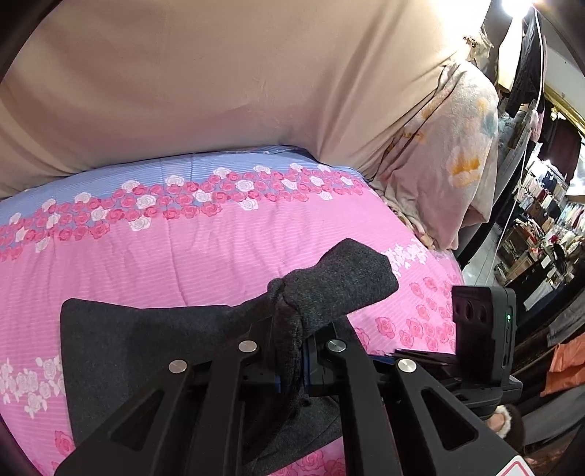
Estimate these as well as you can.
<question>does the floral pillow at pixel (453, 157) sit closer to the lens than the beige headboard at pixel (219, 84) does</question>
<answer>Nope.</answer>
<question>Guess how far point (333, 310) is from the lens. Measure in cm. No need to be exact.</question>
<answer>9 centimetres.</answer>
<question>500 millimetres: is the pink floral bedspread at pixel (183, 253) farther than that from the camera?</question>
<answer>Nope.</answer>
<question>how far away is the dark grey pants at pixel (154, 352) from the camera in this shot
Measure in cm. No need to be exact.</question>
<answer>16 centimetres.</answer>
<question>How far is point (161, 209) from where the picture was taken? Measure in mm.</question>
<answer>324 millimetres.</answer>
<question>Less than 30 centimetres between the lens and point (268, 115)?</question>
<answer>Nope.</answer>
